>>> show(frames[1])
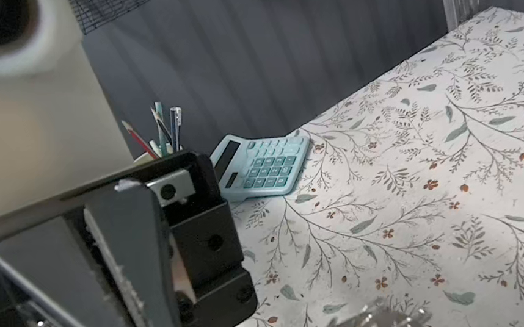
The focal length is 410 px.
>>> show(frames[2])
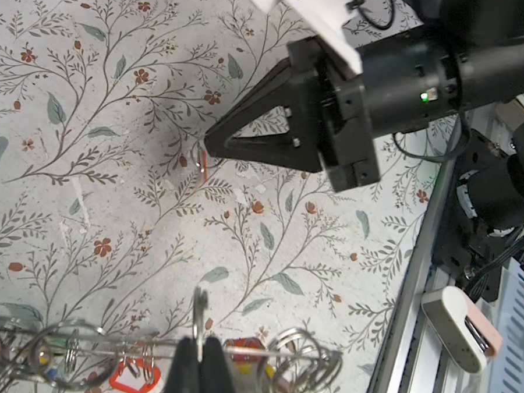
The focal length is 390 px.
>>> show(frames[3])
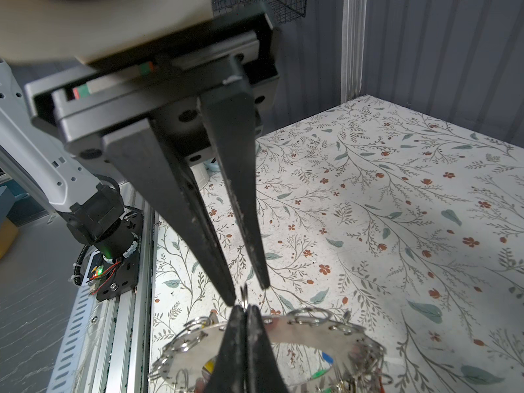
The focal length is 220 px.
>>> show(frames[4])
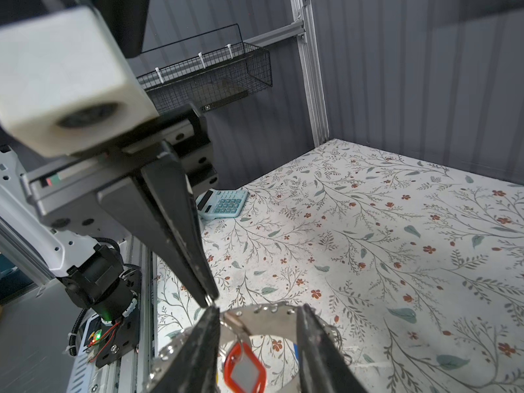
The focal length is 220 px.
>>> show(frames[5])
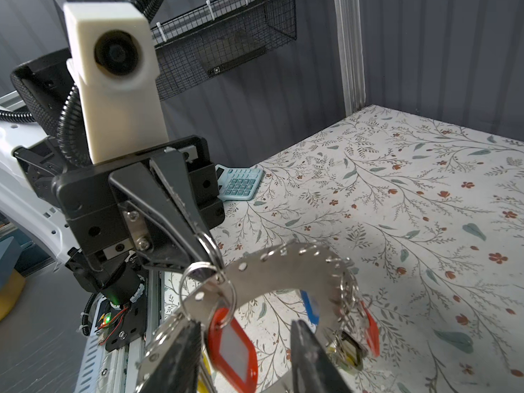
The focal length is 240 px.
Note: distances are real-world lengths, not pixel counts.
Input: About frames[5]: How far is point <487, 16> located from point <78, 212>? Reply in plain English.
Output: Straight-line distance, point <487, 16> to point <78, 212>: 0.666 metres.
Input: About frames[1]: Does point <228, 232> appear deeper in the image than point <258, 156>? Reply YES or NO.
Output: NO
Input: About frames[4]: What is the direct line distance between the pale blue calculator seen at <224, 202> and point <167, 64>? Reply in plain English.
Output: Between the pale blue calculator seen at <224, 202> and point <167, 64>, the distance is 0.392 metres.
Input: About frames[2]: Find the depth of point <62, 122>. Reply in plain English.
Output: From where the picture was taken, point <62, 122> is about 0.316 metres away.
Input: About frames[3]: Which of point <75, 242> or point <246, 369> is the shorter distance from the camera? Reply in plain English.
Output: Between point <75, 242> and point <246, 369>, the one closer to the camera is point <246, 369>.
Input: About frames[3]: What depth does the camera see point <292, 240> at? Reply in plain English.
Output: The camera is separated from point <292, 240> by 0.386 metres.
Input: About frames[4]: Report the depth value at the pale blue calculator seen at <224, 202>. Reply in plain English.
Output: The distance from the camera to the pale blue calculator seen at <224, 202> is 0.662 metres.
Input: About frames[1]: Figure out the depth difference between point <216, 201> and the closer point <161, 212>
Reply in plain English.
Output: The depth of point <216, 201> exceeds that of point <161, 212> by 0.037 metres.
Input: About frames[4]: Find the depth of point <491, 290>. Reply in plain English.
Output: From the lens, point <491, 290> is about 0.300 metres away.
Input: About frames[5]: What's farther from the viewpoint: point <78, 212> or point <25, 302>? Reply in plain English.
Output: Between point <78, 212> and point <25, 302>, the greater distance from the camera belongs to point <25, 302>.
